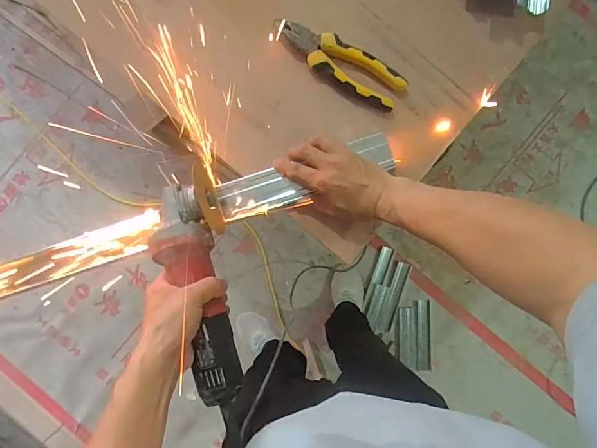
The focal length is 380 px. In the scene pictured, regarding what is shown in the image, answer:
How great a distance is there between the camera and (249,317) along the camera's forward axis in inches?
48.46

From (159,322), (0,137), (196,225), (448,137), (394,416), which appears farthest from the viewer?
(0,137)

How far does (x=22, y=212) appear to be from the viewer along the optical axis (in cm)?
127.5

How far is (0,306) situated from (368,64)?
1.346 metres

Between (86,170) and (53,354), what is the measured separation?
0.613 m

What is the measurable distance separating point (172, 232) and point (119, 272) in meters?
0.996

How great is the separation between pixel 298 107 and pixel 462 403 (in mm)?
1130

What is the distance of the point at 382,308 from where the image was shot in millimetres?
1226

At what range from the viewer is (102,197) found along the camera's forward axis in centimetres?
130.3

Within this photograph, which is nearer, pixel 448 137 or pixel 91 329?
pixel 448 137

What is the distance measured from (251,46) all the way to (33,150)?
116.0cm

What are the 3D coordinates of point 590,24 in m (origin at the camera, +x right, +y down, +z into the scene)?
(0.871, -0.593, 1.121)

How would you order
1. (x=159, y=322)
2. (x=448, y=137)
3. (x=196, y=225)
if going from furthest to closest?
(x=448, y=137), (x=196, y=225), (x=159, y=322)

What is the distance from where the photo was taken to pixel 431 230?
38.1cm

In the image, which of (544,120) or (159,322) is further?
(544,120)

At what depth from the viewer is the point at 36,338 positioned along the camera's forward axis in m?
1.262

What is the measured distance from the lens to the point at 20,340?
1.251m

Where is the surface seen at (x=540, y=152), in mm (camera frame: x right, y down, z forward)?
(763, -224, 1185)

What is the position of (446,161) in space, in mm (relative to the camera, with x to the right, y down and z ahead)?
(476, -202, 1213)

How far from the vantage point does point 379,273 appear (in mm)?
1228

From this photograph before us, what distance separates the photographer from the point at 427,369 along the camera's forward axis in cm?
123.5

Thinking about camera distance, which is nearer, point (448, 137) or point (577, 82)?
point (448, 137)

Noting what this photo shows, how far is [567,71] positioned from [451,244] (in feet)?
3.823
